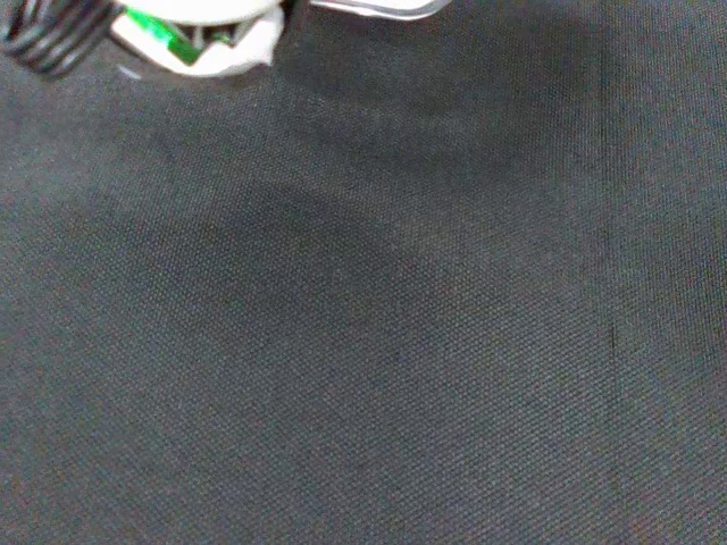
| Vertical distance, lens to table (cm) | 11.6 |
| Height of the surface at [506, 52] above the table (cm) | 0.0 |
